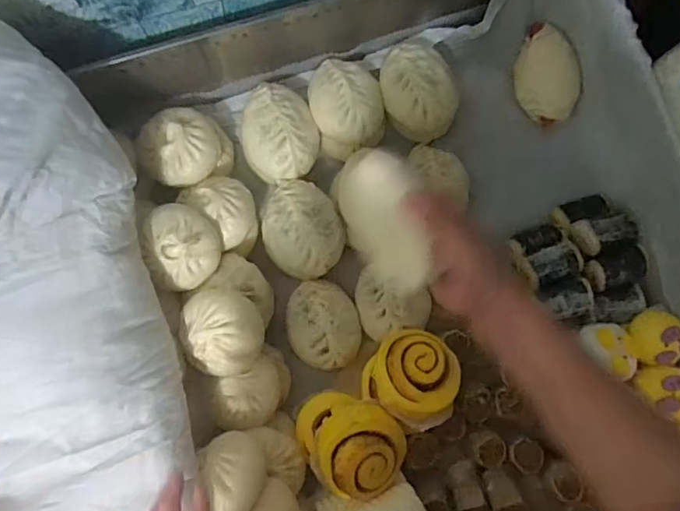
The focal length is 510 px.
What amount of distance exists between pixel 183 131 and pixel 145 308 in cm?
21.0

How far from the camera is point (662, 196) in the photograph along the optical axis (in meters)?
0.589

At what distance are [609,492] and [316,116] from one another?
0.484m

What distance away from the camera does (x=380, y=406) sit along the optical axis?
0.565 m

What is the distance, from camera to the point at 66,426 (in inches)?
17.64

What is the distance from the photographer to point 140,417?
0.467 meters

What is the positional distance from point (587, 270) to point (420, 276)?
1.044 feet

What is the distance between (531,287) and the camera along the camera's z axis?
62.2 centimetres

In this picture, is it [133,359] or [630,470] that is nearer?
[630,470]

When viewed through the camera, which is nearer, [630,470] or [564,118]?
[630,470]

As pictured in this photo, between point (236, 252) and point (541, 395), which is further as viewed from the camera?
point (236, 252)

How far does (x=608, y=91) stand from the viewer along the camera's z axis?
610mm

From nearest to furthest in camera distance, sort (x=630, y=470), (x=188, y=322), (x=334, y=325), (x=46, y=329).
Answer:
(x=630, y=470) → (x=46, y=329) → (x=188, y=322) → (x=334, y=325)

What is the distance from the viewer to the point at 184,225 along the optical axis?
0.554m

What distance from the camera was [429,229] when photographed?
0.416 metres

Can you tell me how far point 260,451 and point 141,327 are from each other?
180mm

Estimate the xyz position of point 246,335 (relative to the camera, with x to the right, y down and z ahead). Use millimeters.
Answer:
(-99, 85, 544)

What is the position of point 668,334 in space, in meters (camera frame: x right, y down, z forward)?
(0.388, 0.093, 0.603)

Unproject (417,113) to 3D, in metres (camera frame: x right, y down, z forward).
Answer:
(0.094, -0.172, 0.622)

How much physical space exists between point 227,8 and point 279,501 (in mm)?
537

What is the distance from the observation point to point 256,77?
0.650 metres

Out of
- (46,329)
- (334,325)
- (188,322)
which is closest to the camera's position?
(46,329)

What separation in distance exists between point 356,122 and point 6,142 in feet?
1.177
